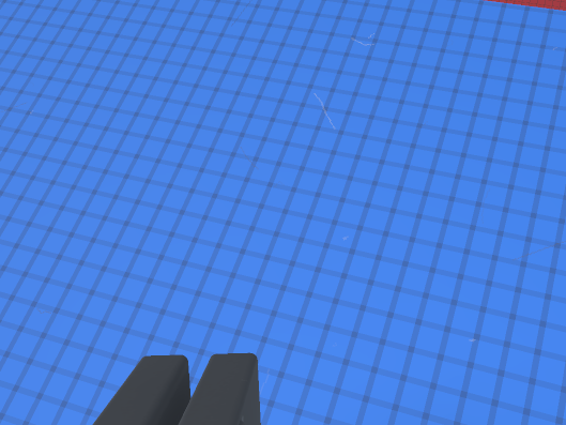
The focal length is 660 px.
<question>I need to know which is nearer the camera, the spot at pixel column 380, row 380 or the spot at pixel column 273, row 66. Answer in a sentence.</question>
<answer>Between the spot at pixel column 380, row 380 and the spot at pixel column 273, row 66, the one that comes first in depth is the spot at pixel column 380, row 380.</answer>
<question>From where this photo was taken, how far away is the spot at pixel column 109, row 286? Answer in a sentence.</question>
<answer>The picture puts the spot at pixel column 109, row 286 at a depth of 21.3 cm.</answer>
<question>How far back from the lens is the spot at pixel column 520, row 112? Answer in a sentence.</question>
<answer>In this image, the depth of the spot at pixel column 520, row 112 is roughly 21.4 cm.</answer>
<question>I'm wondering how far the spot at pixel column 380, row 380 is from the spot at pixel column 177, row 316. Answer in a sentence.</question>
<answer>The 3D distance between the spot at pixel column 177, row 316 and the spot at pixel column 380, row 380 comes to 6.4 cm.</answer>
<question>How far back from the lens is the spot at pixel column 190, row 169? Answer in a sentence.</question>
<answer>The spot at pixel column 190, row 169 sits 22.9 cm from the camera.</answer>
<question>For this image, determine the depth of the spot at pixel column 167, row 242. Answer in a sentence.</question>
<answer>The spot at pixel column 167, row 242 lies at roughly 21.7 cm from the camera.</answer>
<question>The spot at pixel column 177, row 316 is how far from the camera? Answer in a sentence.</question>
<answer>The spot at pixel column 177, row 316 has a depth from the camera of 20.3 cm.</answer>
